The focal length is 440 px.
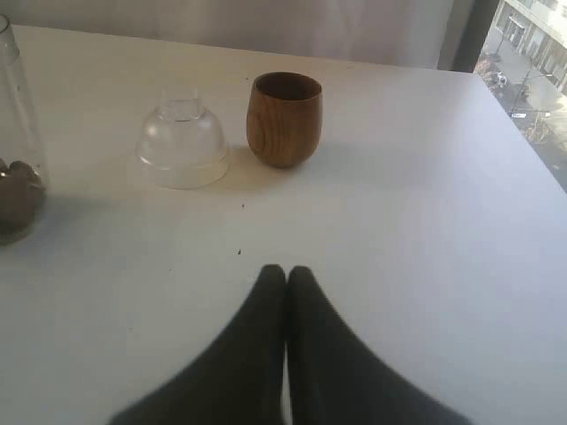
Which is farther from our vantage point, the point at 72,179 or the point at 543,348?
the point at 72,179

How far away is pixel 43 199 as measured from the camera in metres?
0.352

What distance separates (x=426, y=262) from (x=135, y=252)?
226 millimetres

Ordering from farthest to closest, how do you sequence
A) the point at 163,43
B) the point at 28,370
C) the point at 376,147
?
the point at 163,43, the point at 376,147, the point at 28,370

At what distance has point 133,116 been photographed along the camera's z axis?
0.494m

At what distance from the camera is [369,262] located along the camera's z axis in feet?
1.137

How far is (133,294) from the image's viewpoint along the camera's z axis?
11.93 inches

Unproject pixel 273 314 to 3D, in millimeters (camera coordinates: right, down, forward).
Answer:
(-2, 21, 91)

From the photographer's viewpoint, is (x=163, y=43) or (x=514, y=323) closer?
(x=514, y=323)

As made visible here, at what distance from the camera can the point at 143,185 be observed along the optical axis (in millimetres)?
398

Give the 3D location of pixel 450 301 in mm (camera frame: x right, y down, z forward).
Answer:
(121, 64, 323)

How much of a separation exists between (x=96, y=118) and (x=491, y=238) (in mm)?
418

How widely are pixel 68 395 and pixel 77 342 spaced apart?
0.110ft

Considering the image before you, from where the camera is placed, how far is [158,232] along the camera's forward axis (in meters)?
0.353

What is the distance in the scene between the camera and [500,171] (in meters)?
0.470

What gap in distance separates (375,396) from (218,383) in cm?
2.3

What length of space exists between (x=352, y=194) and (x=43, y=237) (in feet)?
0.865

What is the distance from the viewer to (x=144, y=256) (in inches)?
13.05

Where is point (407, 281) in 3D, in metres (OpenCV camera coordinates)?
(0.093, 0.052, 0.334)

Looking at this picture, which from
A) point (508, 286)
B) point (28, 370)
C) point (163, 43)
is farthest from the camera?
point (163, 43)

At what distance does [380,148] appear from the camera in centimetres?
48.8

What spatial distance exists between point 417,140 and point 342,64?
232mm

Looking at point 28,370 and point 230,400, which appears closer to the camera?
point 230,400
